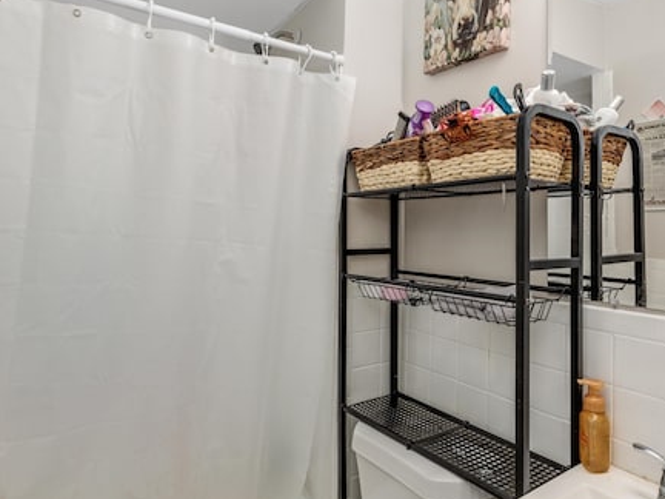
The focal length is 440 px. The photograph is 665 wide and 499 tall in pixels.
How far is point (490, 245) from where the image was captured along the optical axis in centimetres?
121

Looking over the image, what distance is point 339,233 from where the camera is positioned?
1401 millimetres

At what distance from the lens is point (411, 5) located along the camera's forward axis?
1473 millimetres

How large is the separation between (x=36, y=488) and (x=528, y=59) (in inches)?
60.7

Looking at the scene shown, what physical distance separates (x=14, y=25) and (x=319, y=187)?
0.75 m

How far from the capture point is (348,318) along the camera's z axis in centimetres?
144

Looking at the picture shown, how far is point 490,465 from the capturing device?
1032 millimetres

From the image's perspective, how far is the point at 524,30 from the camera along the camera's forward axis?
3.65 ft

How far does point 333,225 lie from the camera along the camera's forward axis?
1.33m

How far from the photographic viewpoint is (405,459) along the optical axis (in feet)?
3.65

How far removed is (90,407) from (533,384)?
1.05 meters

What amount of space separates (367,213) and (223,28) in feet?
2.20

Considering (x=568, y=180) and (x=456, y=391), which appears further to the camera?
(x=456, y=391)

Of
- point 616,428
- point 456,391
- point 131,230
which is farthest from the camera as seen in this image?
point 456,391

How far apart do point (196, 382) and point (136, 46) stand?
0.83 metres

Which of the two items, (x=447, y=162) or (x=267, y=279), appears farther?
(x=267, y=279)

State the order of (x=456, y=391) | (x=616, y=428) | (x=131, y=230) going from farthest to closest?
(x=456, y=391) > (x=131, y=230) > (x=616, y=428)

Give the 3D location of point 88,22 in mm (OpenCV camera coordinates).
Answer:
(-524, -496, 1010)

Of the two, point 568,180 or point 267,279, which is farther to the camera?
point 267,279

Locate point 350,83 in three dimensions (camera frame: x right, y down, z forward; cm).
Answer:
(6, -50, 132)

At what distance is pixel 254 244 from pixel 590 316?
85cm

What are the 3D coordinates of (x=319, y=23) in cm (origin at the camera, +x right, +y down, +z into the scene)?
(-4, -81, 156)

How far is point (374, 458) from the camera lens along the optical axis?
120 cm
